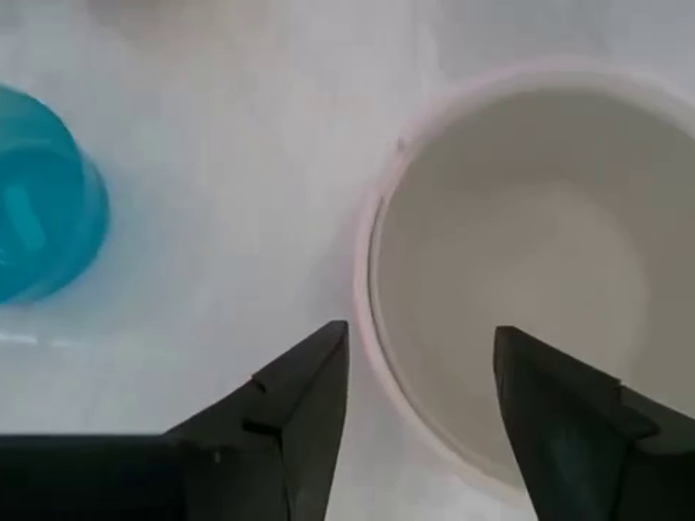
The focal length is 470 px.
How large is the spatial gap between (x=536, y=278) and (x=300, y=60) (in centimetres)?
19.5

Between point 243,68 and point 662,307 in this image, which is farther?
point 243,68

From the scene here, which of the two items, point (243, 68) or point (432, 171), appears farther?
point (243, 68)

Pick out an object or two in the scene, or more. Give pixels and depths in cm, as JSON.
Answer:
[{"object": "grey-beige bowl", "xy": [592, 248], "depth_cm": 25.0}]

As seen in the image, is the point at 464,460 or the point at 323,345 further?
the point at 464,460

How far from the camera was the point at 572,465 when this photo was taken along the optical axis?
6.8cm

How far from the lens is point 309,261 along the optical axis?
0.879ft

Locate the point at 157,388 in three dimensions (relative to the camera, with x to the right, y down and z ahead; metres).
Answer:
(-0.100, 0.068, 0.255)

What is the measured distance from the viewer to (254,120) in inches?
11.35

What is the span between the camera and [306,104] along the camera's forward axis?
0.952 ft

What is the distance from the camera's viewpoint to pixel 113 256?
272mm

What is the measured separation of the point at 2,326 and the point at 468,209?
0.263m

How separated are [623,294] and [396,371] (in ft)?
0.484

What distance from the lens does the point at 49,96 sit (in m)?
0.295

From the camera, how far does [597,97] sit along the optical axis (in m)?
0.206

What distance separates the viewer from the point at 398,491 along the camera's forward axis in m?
0.238

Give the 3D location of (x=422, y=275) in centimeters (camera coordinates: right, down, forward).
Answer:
(4.1, 0.8, 25.5)

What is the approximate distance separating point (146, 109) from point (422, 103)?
0.168 meters
